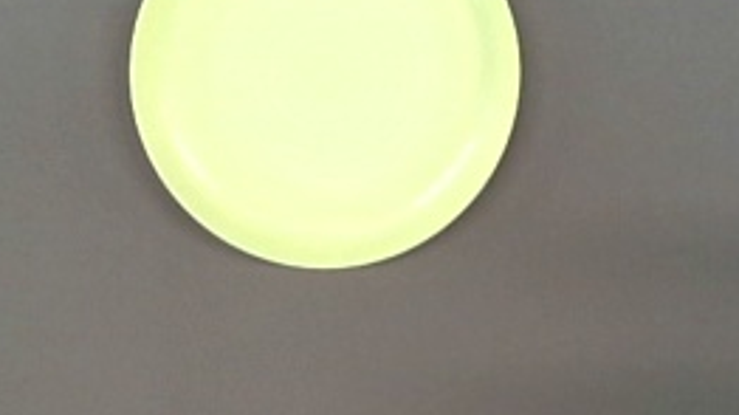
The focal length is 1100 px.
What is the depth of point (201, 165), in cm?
53.9
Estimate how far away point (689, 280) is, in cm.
55.5
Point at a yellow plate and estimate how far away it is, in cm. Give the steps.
Location: (328, 71)
Edge pixels: (131, 73), (523, 73)
Apparent span = 523 - 131 = 392 px
Physical span ≈ 18.7 cm
Depth = focal length * physical span / apparent span = 1100 * 18.7 / 392 = 52.5 cm
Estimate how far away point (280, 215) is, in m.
0.544
